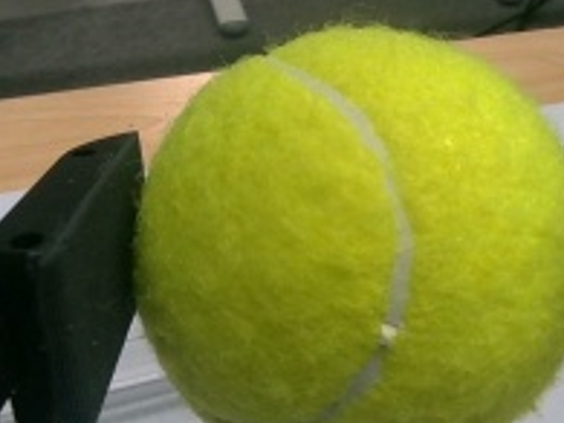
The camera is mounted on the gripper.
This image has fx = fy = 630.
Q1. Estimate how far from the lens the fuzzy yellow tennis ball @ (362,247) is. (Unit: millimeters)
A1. 78 mm.

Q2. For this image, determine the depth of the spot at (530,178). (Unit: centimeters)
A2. 8.4 cm.

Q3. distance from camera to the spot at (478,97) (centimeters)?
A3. 8.7 cm.

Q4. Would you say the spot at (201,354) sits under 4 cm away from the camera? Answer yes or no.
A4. No.

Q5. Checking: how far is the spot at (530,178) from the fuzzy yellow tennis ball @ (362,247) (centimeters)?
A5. 2.7 cm.

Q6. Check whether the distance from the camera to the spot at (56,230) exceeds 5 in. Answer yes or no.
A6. No.

